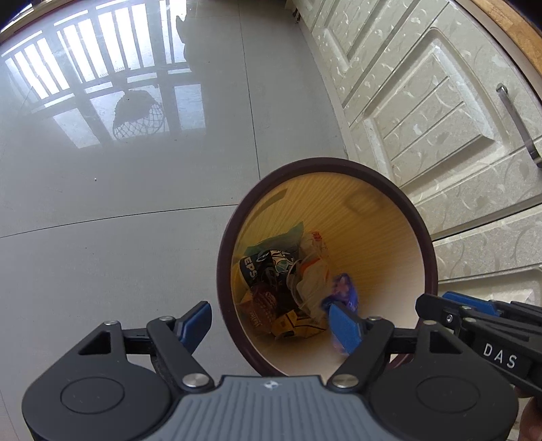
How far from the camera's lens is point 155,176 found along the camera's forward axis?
1.544 feet

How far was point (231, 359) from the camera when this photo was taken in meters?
0.43

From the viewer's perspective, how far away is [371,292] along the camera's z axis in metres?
0.35

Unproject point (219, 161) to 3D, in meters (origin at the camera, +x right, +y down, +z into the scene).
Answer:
(-0.108, -0.181, 0.502)

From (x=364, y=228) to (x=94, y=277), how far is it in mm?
492

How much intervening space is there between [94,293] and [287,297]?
0.37m

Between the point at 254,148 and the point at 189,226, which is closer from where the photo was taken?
the point at 189,226

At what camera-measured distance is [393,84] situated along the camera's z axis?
32.6 cm

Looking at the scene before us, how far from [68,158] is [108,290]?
348 mm

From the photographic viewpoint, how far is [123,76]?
502mm

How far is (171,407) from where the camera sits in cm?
5.0

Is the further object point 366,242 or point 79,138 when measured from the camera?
point 79,138

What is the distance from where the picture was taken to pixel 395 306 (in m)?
0.29

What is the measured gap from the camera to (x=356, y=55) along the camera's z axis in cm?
39.7

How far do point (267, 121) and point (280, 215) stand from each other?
1.045 feet

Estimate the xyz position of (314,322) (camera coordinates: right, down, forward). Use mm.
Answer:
(72, 123, 404)

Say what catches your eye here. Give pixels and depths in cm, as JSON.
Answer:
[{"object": "dark red packet", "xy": [268, 302], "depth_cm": 39.3}, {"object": "glossy grey tiled floor", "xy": [119, 271], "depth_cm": 42.2}, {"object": "round bin", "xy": [428, 237], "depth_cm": 25.5}, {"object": "green scrap", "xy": [285, 237], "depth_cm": 41.0}, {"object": "cream cabinet fronts", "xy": [434, 112], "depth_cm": 26.3}]

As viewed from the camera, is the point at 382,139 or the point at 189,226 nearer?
the point at 382,139
